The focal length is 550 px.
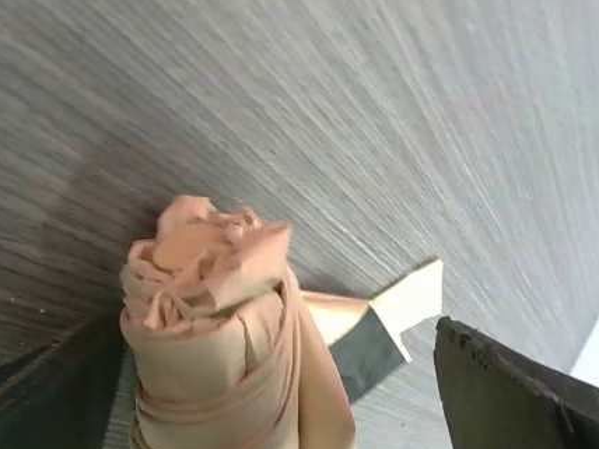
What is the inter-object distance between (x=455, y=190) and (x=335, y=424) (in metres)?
0.179

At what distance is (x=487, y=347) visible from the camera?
0.388 feet

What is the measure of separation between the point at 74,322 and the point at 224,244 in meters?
0.053

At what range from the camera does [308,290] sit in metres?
0.213

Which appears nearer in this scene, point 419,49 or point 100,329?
point 100,329

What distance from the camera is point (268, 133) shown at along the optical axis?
173 millimetres

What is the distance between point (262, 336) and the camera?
0.374 feet

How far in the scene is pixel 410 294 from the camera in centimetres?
27.7

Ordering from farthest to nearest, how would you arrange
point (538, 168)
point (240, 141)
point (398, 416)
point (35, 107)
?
point (538, 168) > point (398, 416) > point (240, 141) > point (35, 107)

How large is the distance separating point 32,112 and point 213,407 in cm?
7.5

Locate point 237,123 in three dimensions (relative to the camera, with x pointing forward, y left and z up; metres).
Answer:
(0.163, 0.018, 0.029)

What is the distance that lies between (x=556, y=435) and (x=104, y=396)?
9.7 cm

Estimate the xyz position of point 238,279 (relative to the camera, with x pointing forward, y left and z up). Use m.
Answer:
(0.111, 0.012, -0.011)

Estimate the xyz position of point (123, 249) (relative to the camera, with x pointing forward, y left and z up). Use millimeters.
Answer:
(147, 47, -7)

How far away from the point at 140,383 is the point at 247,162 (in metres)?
0.076

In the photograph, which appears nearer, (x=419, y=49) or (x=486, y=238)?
(x=419, y=49)

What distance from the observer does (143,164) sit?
0.473ft

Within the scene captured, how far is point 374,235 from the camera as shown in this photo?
235 millimetres

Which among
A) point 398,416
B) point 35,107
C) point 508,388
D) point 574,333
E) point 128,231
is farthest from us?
point 574,333

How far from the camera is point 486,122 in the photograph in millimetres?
280

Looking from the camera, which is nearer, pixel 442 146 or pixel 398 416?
pixel 442 146

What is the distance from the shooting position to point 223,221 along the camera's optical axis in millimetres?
132

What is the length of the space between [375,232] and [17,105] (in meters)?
0.153
